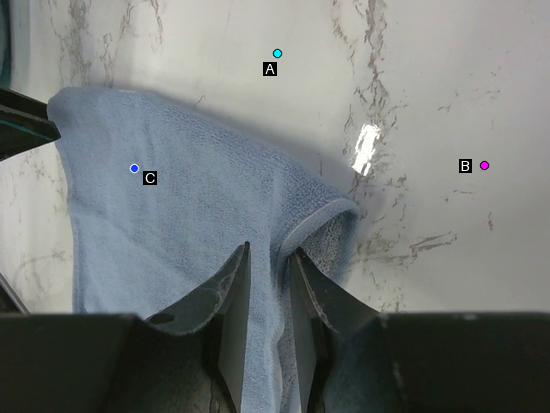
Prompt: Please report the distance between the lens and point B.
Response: 4.7 in.

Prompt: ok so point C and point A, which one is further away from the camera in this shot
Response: Point C.

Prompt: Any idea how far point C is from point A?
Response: 5.3 in.

